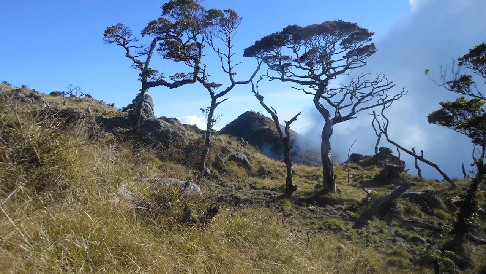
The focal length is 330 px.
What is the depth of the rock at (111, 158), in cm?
556.2
